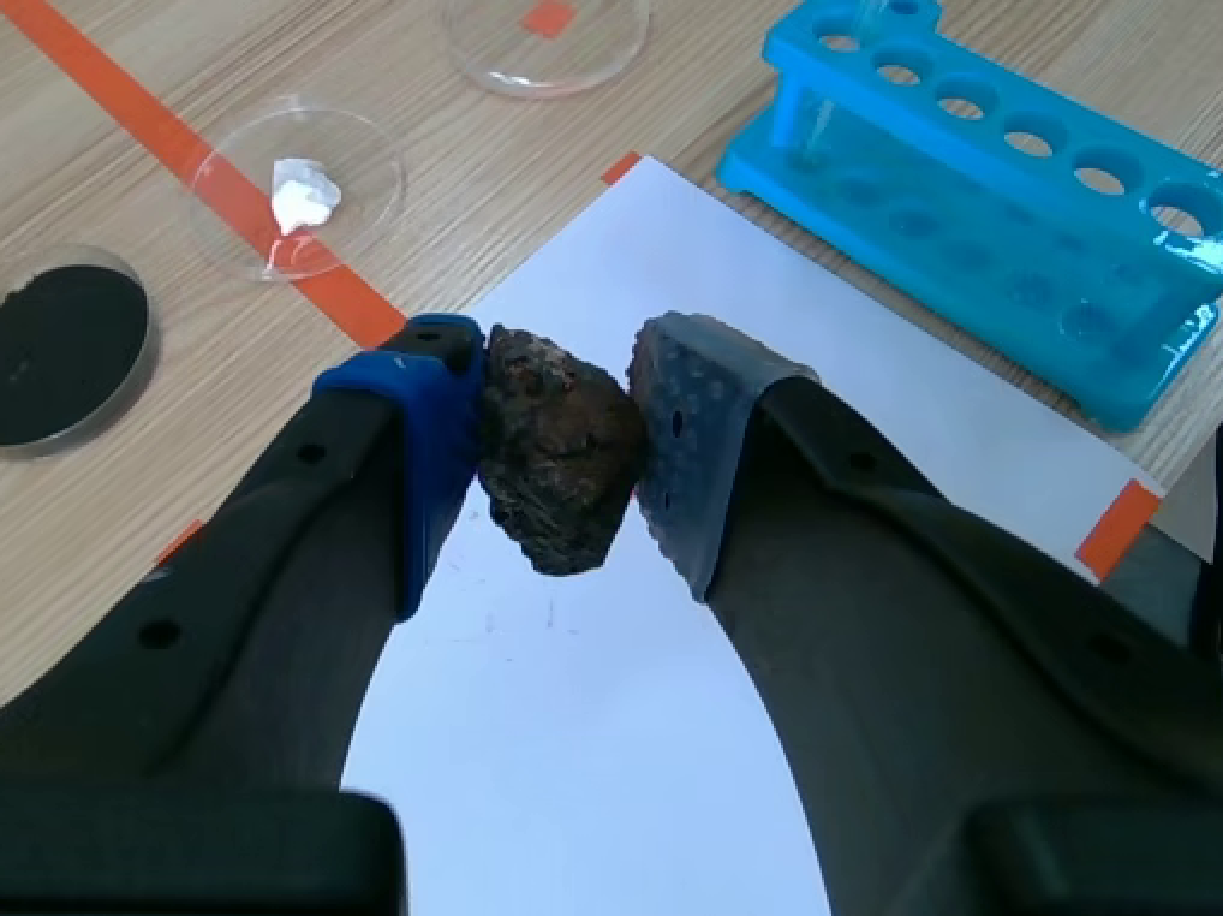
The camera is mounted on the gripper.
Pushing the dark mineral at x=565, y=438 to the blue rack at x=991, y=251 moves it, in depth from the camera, farther
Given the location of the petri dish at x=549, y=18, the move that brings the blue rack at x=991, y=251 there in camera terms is 0.145 m to the left, 0.116 m up and 0.100 m forward.
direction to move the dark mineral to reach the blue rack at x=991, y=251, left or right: right
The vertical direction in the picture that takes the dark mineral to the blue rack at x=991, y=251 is up.
